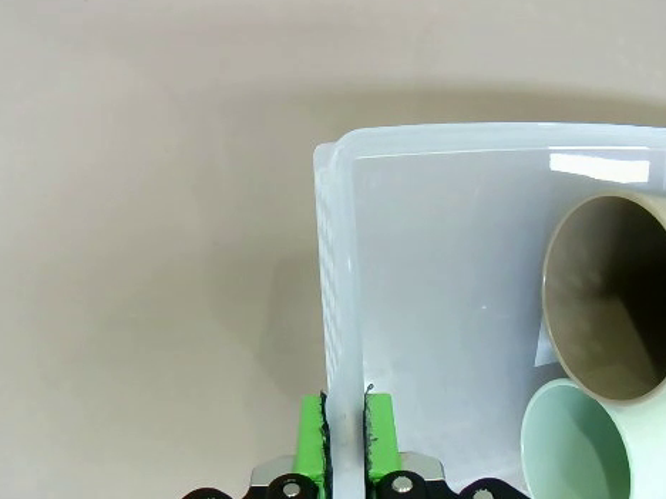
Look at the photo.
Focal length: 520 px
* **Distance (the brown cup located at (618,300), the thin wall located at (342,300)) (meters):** 0.157
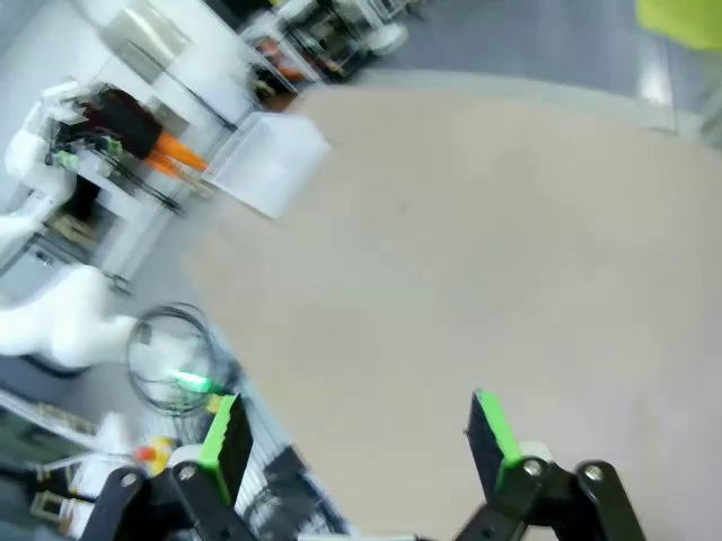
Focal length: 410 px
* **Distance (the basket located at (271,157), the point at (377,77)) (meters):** 2.114
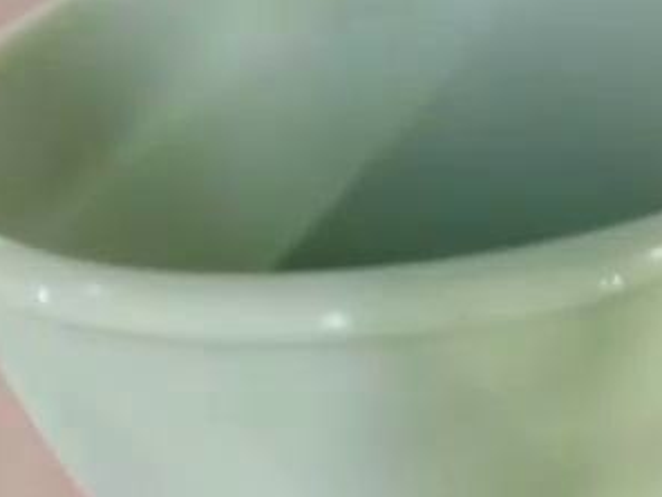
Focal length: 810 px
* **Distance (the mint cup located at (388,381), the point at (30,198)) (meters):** 0.059
